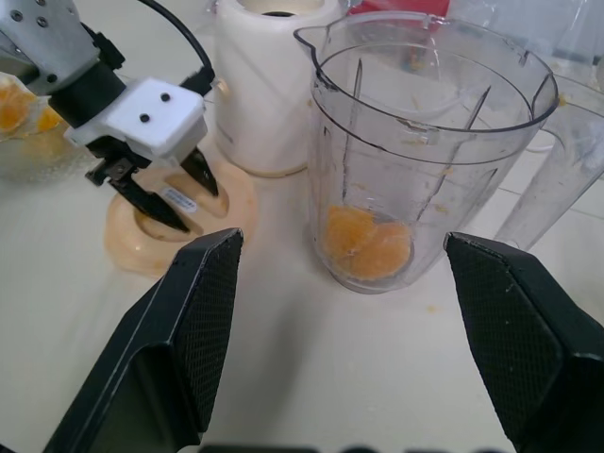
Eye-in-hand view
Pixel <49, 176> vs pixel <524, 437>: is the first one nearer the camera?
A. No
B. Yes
A
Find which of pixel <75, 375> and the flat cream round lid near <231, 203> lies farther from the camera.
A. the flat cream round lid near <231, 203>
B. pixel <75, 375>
A
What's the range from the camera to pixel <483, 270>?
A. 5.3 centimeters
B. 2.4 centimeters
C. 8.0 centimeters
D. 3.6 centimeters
C
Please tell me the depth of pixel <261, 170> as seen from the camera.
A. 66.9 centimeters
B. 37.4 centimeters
B
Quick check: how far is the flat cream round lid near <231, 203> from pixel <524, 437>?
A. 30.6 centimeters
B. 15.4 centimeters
A
